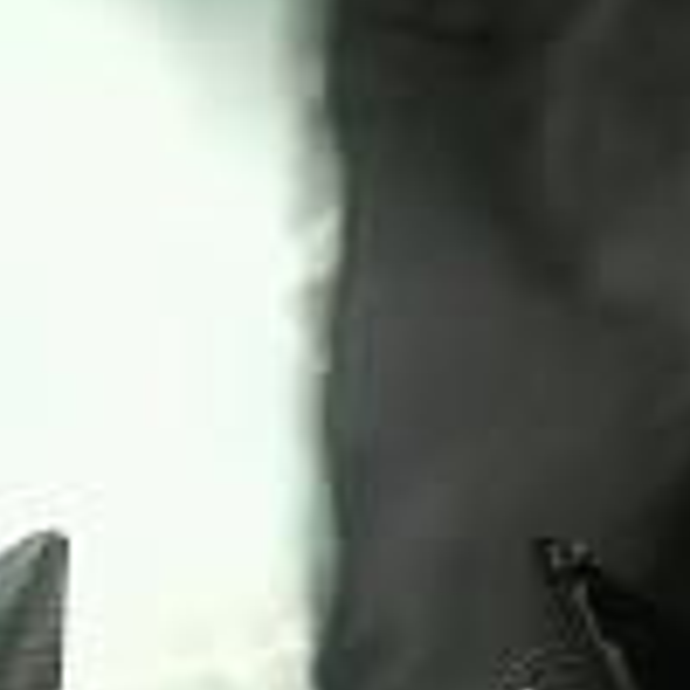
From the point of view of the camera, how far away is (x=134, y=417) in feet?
0.639

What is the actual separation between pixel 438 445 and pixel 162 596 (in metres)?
0.046

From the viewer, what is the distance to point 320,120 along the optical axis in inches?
7.06

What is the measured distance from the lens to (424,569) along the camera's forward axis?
27.1 centimetres

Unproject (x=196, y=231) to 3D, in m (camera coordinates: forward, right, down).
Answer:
(0.178, -0.016, -0.012)

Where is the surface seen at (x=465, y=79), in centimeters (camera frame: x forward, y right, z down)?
(18.8, 1.4, -3.0)

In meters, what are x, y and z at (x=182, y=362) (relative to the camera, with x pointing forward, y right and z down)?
(0.193, -0.019, 0.002)

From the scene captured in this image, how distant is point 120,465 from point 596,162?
0.073 meters

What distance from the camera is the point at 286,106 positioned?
0.175 meters

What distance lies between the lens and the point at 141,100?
0.159 m

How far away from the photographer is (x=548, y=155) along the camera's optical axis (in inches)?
8.13

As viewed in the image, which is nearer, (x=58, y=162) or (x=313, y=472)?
(x=58, y=162)

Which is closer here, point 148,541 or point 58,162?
point 58,162

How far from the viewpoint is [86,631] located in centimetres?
22.2

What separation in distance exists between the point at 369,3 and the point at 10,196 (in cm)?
4.2

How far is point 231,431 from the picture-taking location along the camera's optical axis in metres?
0.210

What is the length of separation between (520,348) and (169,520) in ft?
0.189

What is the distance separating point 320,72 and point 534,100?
1.34 inches

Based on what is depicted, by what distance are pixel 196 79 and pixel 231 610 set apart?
0.346ft

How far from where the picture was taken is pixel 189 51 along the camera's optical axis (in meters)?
0.159
